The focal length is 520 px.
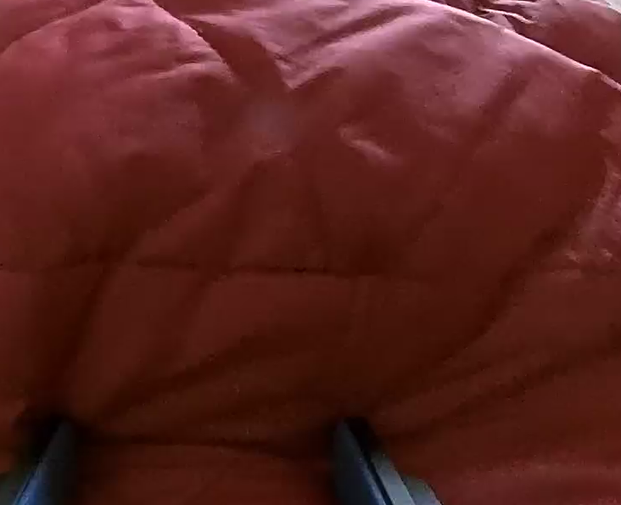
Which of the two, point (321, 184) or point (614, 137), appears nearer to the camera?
point (321, 184)

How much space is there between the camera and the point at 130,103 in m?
0.093

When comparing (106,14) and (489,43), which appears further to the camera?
(489,43)

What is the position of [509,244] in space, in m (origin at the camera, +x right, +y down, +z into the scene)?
(0.045, -0.002, 0.112)

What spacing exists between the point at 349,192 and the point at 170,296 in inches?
1.57

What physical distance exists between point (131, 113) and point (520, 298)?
0.092 meters

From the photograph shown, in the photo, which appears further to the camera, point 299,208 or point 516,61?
point 516,61

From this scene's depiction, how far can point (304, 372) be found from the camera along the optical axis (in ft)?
0.346

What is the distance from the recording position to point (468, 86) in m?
0.114

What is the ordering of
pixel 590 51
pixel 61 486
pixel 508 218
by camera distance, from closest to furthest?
pixel 61 486, pixel 508 218, pixel 590 51

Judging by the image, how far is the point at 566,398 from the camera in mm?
115

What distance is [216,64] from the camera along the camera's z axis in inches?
3.92

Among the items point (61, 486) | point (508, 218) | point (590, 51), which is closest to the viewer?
point (61, 486)

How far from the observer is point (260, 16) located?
10.8 centimetres

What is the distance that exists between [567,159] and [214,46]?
0.287 ft

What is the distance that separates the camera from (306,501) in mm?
103

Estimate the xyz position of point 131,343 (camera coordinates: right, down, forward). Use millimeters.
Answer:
(-34, 17, 95)

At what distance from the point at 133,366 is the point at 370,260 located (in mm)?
51

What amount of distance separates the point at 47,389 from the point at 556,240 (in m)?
0.119

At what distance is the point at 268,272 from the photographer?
10.0cm

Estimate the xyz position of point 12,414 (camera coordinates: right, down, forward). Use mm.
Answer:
(-60, 33, 90)

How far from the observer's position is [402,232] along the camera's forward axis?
106 mm
